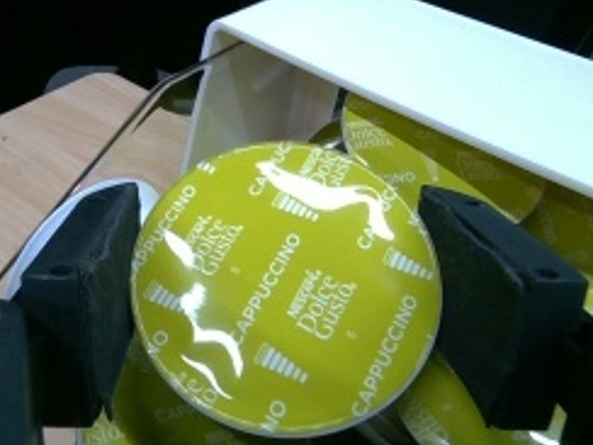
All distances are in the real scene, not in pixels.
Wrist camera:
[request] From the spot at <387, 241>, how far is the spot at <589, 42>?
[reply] About 1879 mm
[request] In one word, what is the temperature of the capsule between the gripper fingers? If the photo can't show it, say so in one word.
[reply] Unknown
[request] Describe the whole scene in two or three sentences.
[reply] Two black gripper fingers are on either side of a shiny yellow-green coffee capsule whose lid is printed with white lettering. Behind it is a white container with more capsules of the same colour, and a light wooden surface is visible on the left.
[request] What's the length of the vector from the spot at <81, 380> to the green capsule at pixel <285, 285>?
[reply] About 33 mm
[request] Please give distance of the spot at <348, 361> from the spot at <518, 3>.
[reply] About 1549 mm
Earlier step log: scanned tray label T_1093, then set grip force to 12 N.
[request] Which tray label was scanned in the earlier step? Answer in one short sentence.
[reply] The scanned tray label was T_1093.
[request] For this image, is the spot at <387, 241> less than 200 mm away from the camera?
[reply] Yes
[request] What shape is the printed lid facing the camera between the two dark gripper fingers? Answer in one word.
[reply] Round
